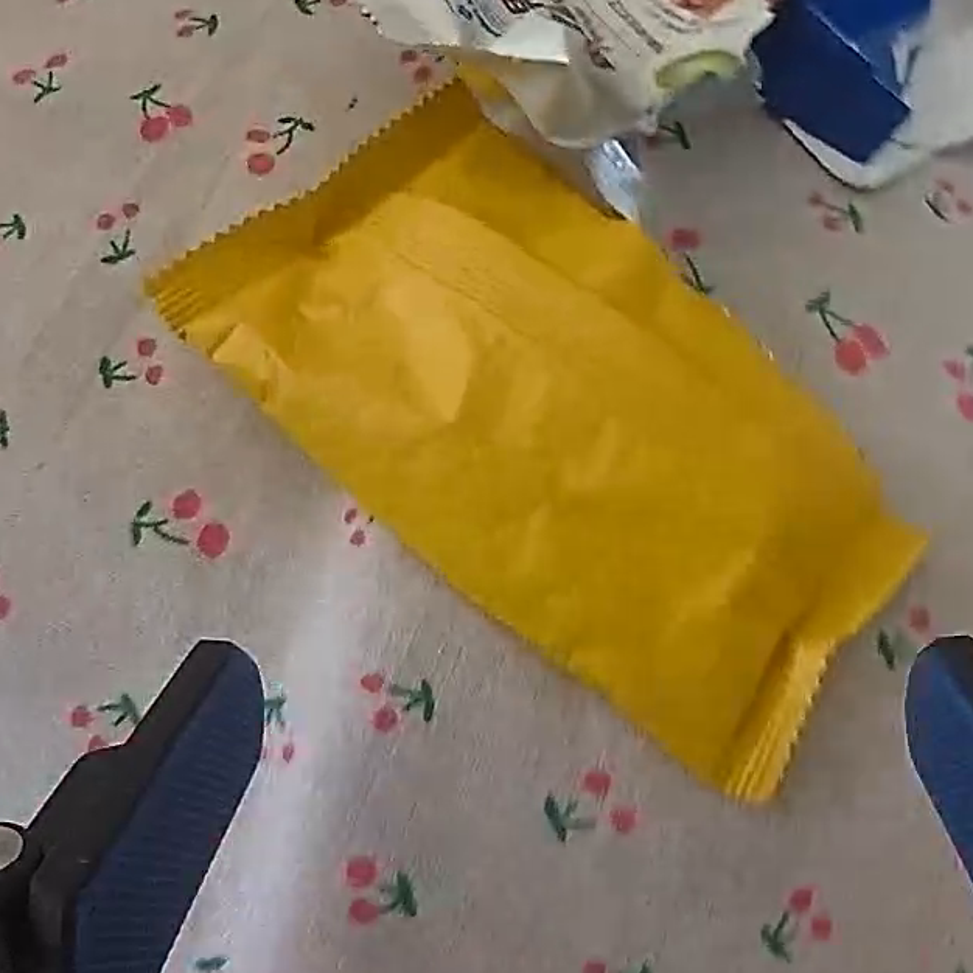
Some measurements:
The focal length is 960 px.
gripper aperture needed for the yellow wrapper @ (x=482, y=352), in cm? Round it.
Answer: Around 6 centimetres, I'd say.
